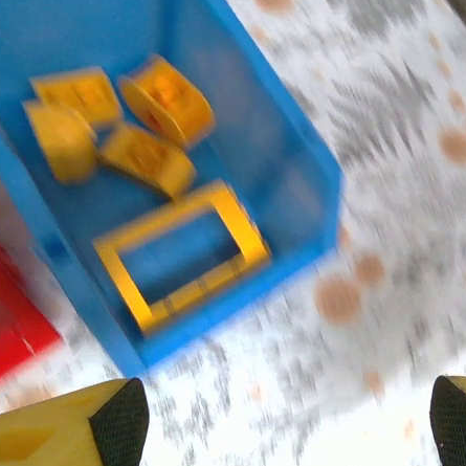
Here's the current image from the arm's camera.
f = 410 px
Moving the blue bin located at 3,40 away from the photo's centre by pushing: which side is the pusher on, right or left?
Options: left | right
right
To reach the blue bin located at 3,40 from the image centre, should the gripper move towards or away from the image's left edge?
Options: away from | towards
towards
